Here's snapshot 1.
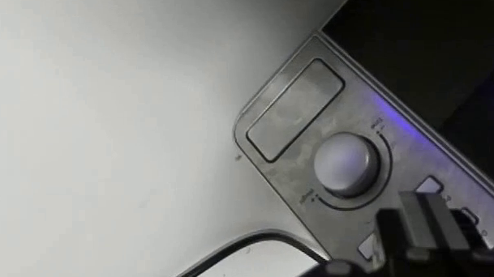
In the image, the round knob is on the right.
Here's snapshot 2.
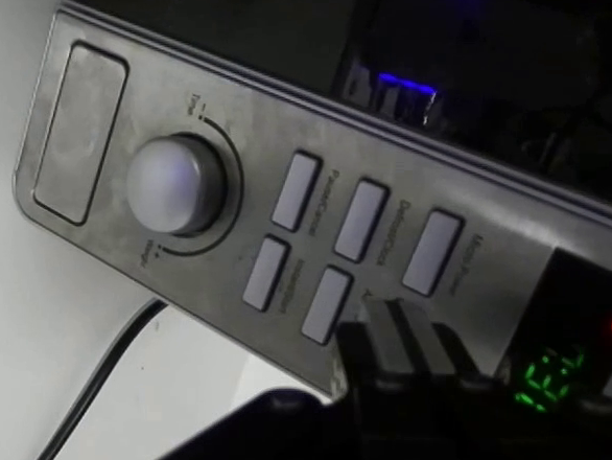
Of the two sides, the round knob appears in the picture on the left.
